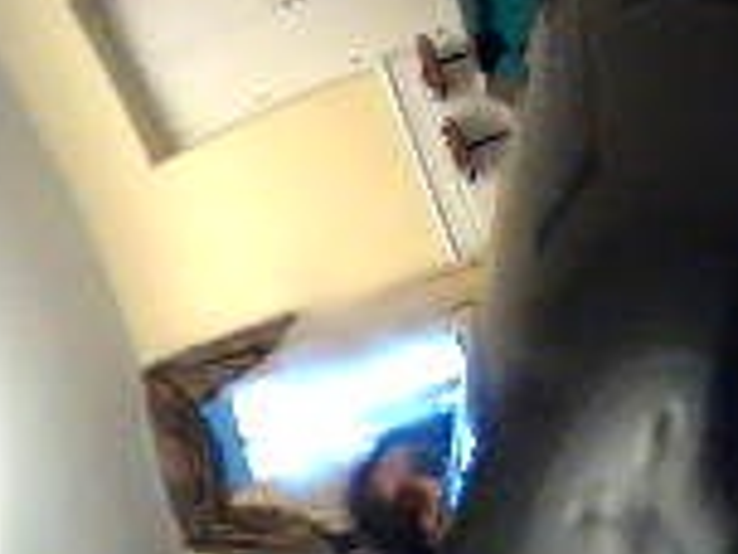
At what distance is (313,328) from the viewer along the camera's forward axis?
2732 millimetres

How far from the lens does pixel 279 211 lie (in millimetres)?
2652

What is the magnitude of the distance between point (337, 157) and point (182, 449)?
2.495 meters

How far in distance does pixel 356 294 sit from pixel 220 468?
169.1cm

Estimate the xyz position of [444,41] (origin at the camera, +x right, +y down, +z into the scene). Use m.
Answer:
(0.506, -1.649, 2.267)

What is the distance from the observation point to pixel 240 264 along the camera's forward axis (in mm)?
2748

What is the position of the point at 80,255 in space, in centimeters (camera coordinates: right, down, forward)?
(-233.1, -7.3, 264.6)

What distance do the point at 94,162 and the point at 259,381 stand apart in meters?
2.137

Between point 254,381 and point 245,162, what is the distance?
161.0 centimetres

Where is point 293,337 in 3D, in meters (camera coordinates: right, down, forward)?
(-0.542, 0.445, 2.741)

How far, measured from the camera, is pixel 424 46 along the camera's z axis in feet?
6.916

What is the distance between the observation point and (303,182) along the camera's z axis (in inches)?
102.34

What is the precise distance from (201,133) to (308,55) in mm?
1011

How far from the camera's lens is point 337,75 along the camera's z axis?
2405 millimetres

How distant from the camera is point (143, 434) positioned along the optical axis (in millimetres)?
2729

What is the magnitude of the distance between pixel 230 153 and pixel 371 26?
4.441ft

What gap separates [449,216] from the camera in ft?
8.568

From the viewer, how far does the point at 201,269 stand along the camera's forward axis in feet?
9.089
